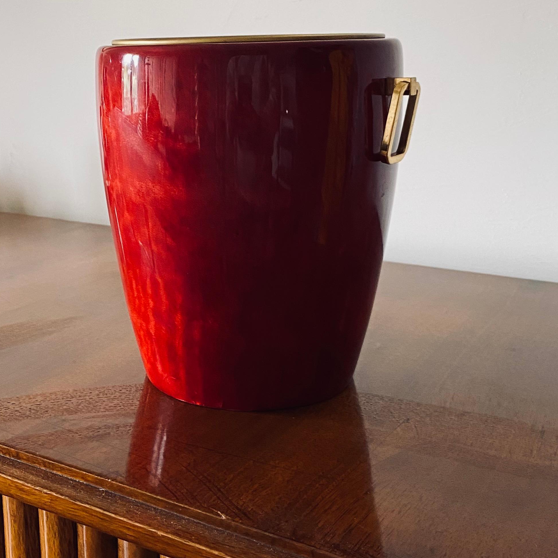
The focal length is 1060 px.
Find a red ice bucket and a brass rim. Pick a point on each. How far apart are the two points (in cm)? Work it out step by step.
Red ice bucket: pixel (253, 204), depth ~ 69.6 cm
Brass rim: pixel (233, 38), depth ~ 68.3 cm
Offset across the image ~ 10.7 cm
Depth offset = 69.6 - 68.3 = 1.3 cm
Distance = sqrt(offset across the image**2 + depth offset**2) = sqrt(10.7**2 + 1.3**2) = 10.8 cm
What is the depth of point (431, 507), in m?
0.632
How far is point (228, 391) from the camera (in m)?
0.744
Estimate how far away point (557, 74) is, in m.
0.996
